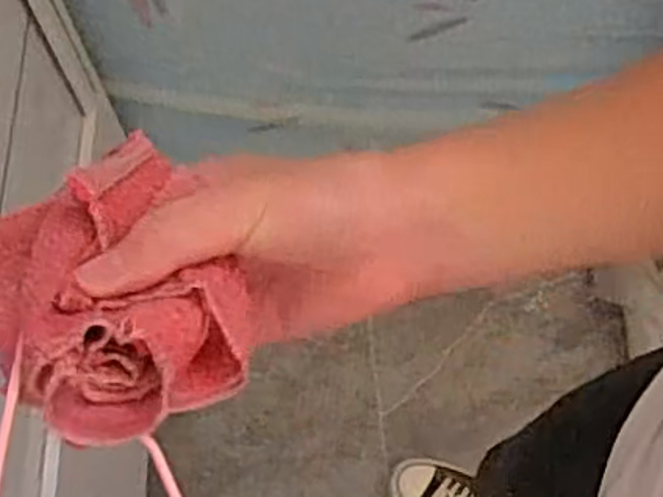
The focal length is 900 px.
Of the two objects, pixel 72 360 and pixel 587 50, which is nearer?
pixel 72 360

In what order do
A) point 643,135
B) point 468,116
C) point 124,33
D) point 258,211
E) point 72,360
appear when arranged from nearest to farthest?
point 72,360, point 258,211, point 643,135, point 124,33, point 468,116

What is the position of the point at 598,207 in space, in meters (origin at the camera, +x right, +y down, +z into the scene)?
(0.116, -0.018, 0.390)

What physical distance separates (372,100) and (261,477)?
24.46 inches

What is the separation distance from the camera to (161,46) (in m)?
1.248

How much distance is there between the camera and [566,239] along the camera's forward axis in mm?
389

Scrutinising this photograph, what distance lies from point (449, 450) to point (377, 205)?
1.139 m

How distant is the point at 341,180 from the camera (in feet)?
1.198

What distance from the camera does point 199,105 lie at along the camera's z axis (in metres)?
1.349

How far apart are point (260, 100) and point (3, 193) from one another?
0.406m

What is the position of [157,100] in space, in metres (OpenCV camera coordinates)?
(-0.258, -0.218, 1.331)

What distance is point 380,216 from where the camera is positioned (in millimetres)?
363

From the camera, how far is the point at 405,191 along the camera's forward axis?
1.202 feet

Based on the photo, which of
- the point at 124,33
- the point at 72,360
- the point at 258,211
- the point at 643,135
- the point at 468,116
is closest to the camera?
the point at 72,360

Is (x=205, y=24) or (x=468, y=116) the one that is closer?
(x=205, y=24)

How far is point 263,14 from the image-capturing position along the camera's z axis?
1221 mm

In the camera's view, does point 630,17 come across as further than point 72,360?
Yes

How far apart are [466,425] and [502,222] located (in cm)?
112.2

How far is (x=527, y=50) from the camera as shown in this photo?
1.314 meters

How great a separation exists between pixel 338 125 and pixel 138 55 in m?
0.330

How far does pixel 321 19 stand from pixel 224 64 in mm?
160

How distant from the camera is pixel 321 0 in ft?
3.955

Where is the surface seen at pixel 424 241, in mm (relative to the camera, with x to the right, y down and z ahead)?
(39, -3, 372)
